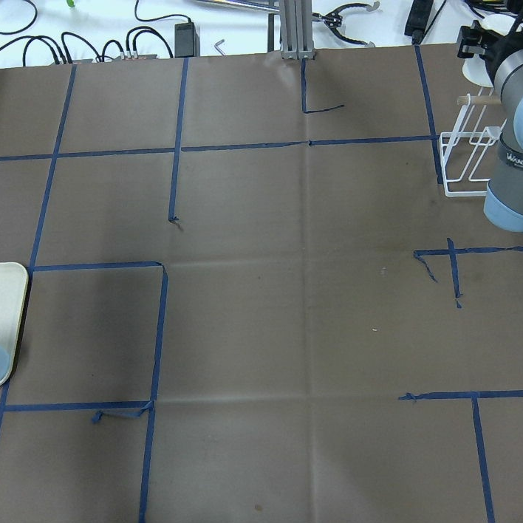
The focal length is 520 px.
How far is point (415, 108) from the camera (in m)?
1.00
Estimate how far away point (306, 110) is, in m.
1.02
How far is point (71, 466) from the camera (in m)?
0.77
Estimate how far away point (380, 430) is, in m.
0.76
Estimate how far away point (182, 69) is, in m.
1.08
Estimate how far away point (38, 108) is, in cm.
105.3
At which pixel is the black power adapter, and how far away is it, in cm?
(187, 40), 120.5 cm
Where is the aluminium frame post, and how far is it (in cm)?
(295, 15), 97.0 cm
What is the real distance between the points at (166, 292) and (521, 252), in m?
0.60
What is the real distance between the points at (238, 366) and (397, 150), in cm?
49.0
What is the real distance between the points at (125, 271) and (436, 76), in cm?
71.0
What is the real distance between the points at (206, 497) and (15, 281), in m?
0.50
